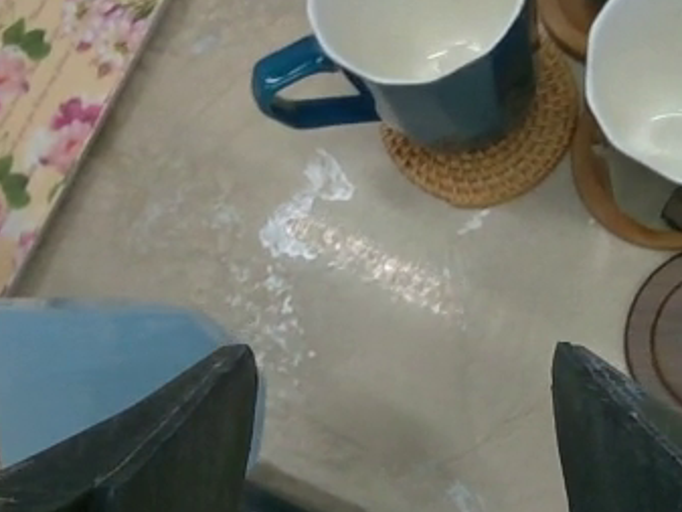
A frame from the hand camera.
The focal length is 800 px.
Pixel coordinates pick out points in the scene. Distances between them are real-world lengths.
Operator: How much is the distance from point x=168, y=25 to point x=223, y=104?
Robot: 0.063 m
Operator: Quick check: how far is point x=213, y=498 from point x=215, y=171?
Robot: 0.331 m
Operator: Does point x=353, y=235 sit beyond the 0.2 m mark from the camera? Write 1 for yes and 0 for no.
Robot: 1
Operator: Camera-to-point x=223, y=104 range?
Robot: 0.443 m
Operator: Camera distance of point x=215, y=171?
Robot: 0.436 m
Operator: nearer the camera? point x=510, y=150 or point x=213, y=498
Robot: Point x=213, y=498
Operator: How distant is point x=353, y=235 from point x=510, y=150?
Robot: 0.089 m
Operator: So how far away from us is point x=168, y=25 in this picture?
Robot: 0.464 m
